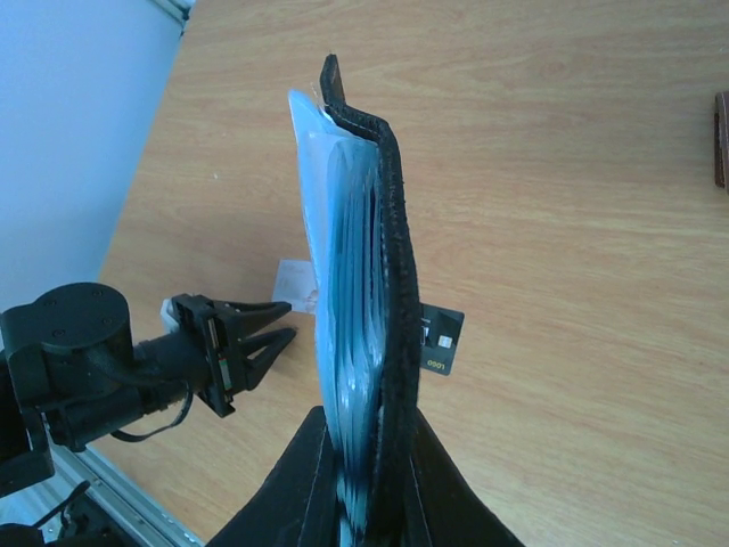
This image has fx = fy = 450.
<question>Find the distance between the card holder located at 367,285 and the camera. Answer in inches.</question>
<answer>3.1</answer>
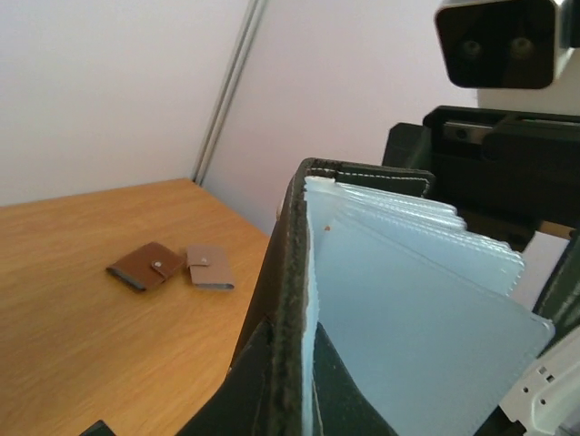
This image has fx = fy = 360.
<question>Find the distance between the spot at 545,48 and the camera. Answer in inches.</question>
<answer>5.2</answer>
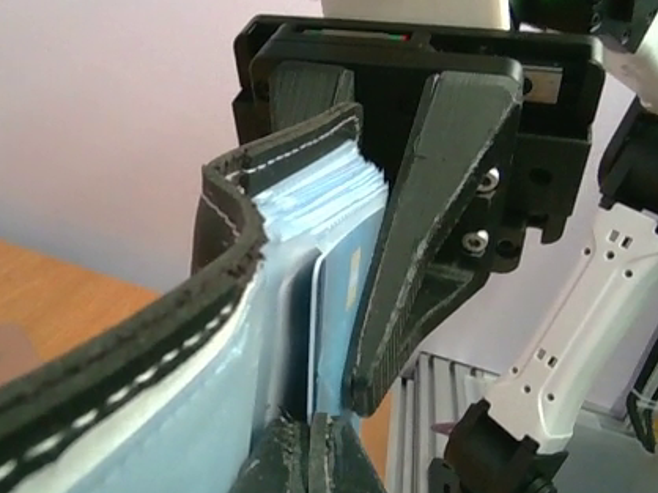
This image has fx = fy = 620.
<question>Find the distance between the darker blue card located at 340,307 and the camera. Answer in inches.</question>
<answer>4.4</answer>
